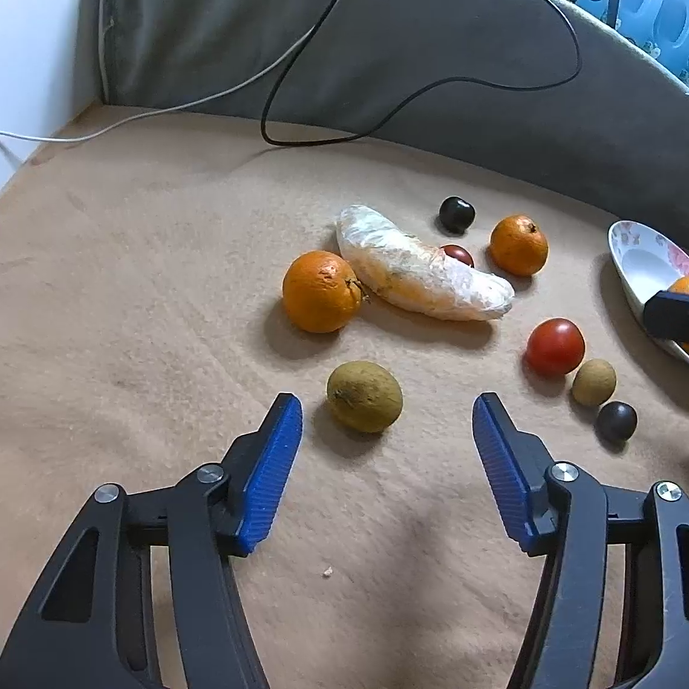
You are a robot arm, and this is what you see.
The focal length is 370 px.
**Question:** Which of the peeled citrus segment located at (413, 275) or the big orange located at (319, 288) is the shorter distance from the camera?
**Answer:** the big orange

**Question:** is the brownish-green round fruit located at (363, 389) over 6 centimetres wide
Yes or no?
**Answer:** no

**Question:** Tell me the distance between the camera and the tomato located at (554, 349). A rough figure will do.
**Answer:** 18 centimetres

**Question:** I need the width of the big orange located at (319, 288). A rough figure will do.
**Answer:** 3 centimetres

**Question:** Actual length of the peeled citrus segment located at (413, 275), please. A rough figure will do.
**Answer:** 10 centimetres

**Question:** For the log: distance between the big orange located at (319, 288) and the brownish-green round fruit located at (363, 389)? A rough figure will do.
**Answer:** 5 centimetres

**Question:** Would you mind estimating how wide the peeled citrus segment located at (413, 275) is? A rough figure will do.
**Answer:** 4 centimetres

